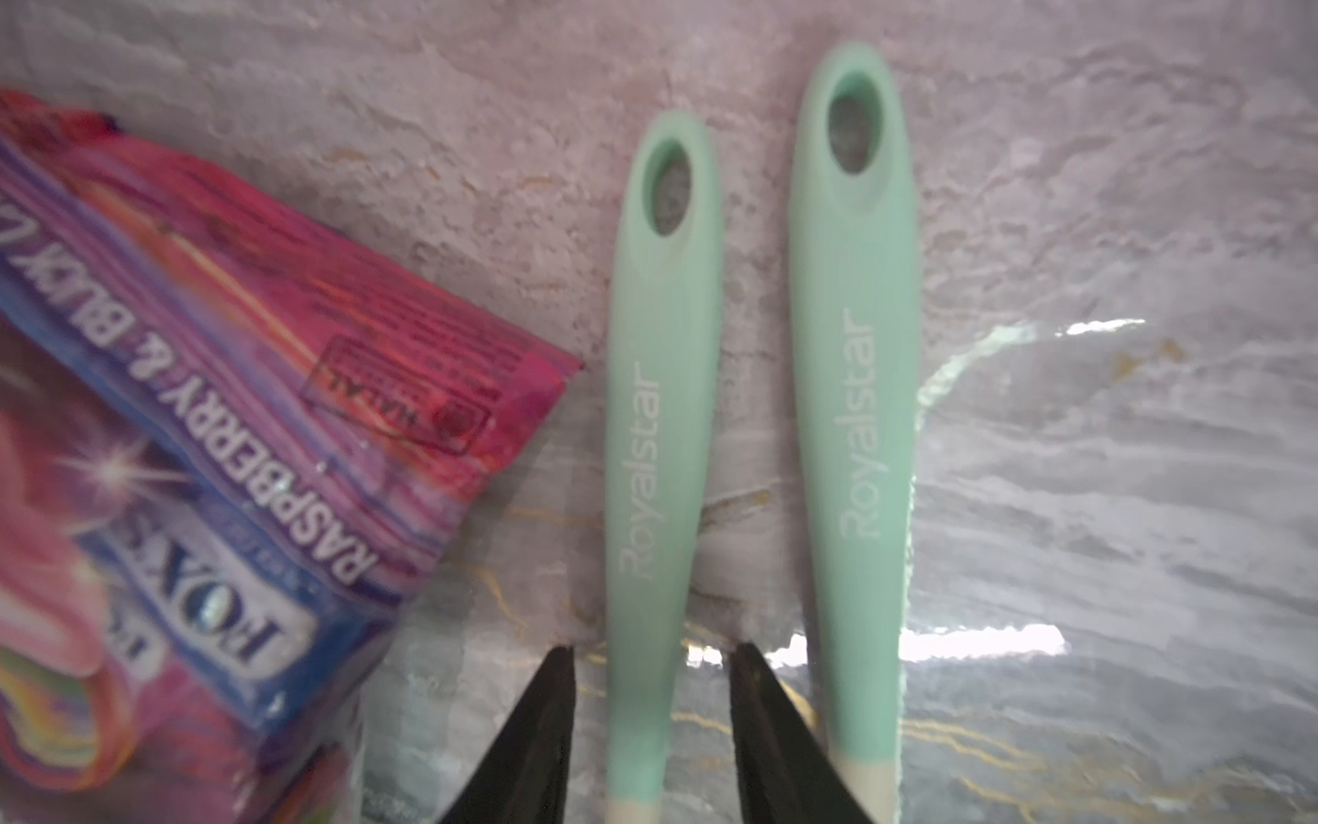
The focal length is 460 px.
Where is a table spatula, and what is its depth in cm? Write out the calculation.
Position in the image: (660, 428)
Endpoints: (606, 466), (707, 470)
Size in the image = √((707 - 606)² + (470 - 466)²) = 101 px
Physical size ≈ 1.8 cm
Distance from the camera = focal length · physical size / size in the image = 460 · 1.8 / 101 = 8.2 cm
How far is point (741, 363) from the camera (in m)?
0.085
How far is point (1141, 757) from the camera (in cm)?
9.6
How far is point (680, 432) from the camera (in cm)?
7.8
